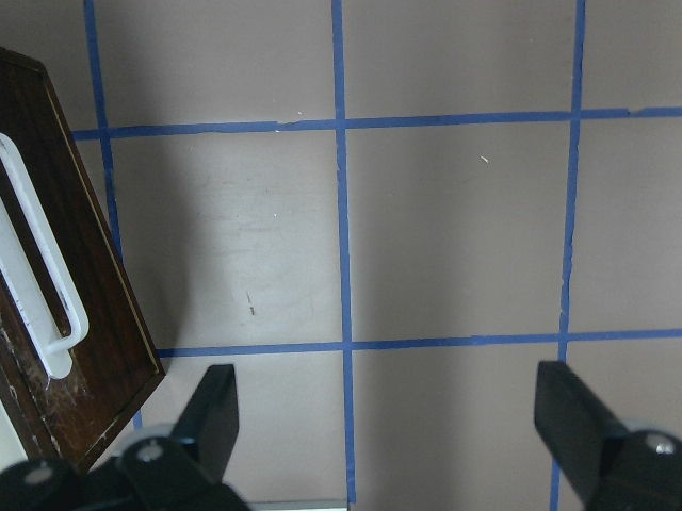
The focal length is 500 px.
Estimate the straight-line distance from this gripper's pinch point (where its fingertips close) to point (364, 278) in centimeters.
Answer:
36.7

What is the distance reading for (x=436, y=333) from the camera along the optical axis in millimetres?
540

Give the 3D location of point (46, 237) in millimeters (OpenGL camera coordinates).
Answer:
(-224, 12, -368)

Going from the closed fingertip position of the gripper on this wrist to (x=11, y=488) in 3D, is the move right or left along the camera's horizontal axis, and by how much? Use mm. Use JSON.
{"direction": "left", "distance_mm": 73}

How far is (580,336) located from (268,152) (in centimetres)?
38.8

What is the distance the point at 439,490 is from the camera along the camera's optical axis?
577 millimetres

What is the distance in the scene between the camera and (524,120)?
0.499m

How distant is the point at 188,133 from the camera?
1.619 feet

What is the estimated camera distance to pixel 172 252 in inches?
20.29

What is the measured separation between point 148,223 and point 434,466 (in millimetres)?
414

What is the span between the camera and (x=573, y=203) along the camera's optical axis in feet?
1.696

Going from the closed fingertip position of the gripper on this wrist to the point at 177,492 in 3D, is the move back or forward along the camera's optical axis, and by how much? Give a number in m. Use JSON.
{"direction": "back", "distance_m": 0.071}

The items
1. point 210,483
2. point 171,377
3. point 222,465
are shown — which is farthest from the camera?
point 171,377

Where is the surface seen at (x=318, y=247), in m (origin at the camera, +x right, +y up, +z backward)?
(-0.033, 0.006, -0.518)

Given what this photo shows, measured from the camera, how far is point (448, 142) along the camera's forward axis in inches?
19.72

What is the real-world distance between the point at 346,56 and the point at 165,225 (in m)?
0.247

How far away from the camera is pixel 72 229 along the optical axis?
44.5 centimetres

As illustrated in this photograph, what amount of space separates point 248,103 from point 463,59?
0.702ft

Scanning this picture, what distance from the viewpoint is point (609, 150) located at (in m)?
0.507

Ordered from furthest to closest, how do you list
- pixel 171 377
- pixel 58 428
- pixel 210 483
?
1. pixel 171 377
2. pixel 58 428
3. pixel 210 483

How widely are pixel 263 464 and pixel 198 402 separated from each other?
488mm

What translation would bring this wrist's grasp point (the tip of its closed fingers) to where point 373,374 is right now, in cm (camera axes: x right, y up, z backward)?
(1.5, -9.4, -38.8)

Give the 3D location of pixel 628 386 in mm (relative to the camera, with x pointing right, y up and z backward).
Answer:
(313, -150, -558)

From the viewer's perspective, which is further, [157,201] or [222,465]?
[157,201]

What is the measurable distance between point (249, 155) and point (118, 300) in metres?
0.191

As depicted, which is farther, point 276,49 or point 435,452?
point 435,452

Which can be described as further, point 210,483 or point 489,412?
point 489,412
